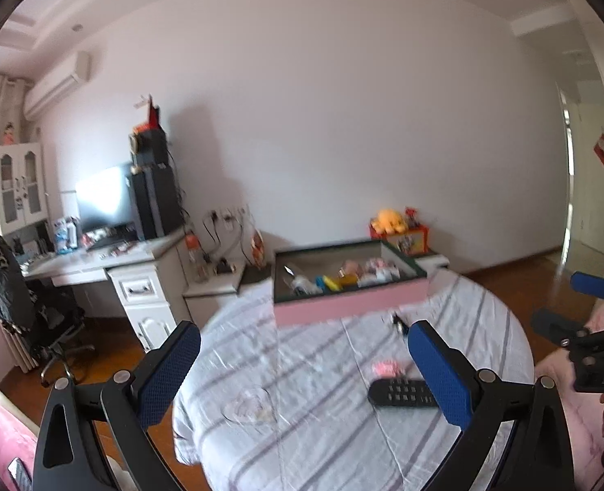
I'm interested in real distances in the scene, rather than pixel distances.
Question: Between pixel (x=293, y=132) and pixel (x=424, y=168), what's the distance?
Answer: 0.89 meters

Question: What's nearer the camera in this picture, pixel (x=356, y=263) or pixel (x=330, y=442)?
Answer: pixel (x=330, y=442)

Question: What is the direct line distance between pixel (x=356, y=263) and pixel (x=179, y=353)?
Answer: 0.46 meters

